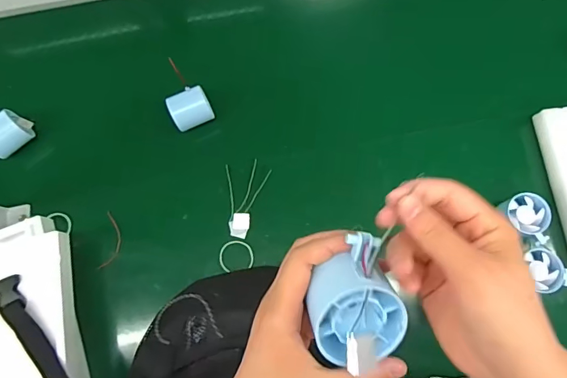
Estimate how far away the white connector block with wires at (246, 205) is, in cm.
59.2
